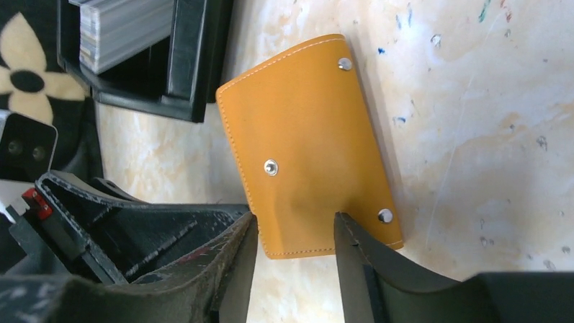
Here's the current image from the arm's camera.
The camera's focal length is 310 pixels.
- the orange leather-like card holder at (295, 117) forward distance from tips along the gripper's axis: 4 centimeters
